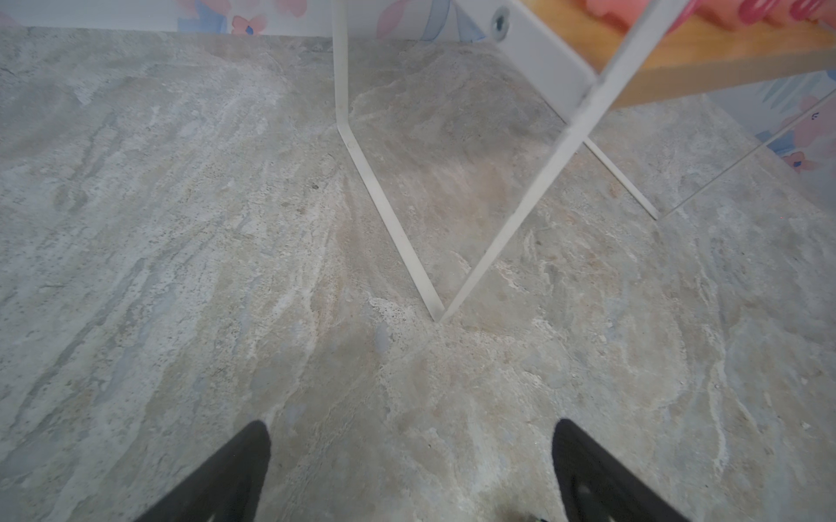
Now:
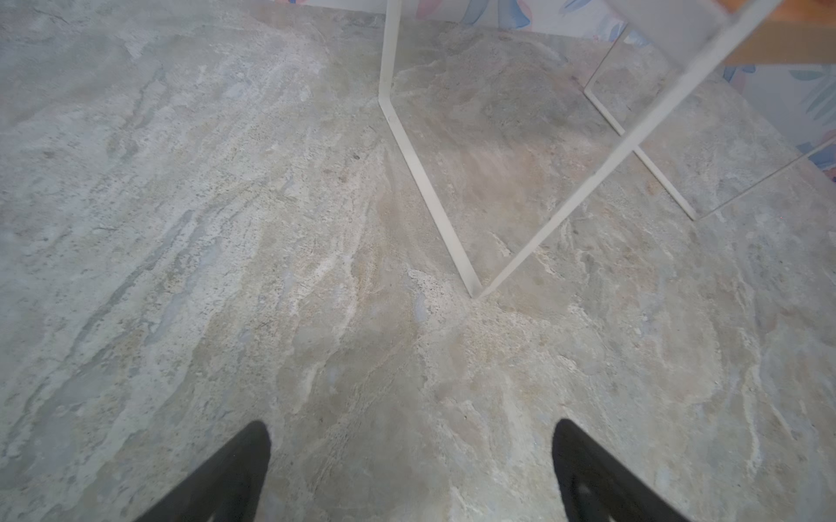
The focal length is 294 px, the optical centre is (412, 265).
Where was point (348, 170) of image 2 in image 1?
[306, 201]
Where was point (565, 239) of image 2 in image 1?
[529, 251]
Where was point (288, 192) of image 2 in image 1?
[244, 230]
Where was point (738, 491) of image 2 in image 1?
[706, 492]
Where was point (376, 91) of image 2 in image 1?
[334, 117]
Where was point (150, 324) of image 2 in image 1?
[101, 382]
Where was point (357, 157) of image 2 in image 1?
[316, 186]
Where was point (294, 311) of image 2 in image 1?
[252, 353]
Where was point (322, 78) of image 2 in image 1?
[279, 108]
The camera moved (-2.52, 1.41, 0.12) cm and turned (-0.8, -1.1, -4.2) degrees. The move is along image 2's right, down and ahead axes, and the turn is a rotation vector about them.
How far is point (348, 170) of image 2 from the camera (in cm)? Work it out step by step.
Same point in image 1: (306, 201)
Lens distortion: small
Without the rotation = (306, 201) rotated by (0.8, 1.1, 4.2) degrees = (317, 190)
Disparity in x = 317 - 348 = -31 px
Pixels from centre = 317 - 412 = -95 px
Depth = (focal length * move right - pixels from centre * move ahead) / disparity = (294 * (-2.52) - (-95) * 0.12) / (-31) = (-740.88 - (-11.4)) / (-31) = -729.48 / (-31) = 23.5 cm
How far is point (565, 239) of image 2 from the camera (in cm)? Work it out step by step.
Same point in image 1: (529, 251)
Lens distortion: small
Without the rotation = (529, 251) rotated by (0.8, 1.1, 4.2) degrees = (537, 256)
Disparity in x = 537 - 565 = -28 px
Pixels from centre = 537 - 412 = 125 px
Depth = (focal length * move right - pixels from centre * move ahead) / disparity = (294 * (-2.52) - 125 * 0.12) / (-28) = (-740.88 - 15) / (-28) = -755.88 / (-28) = 27.0 cm
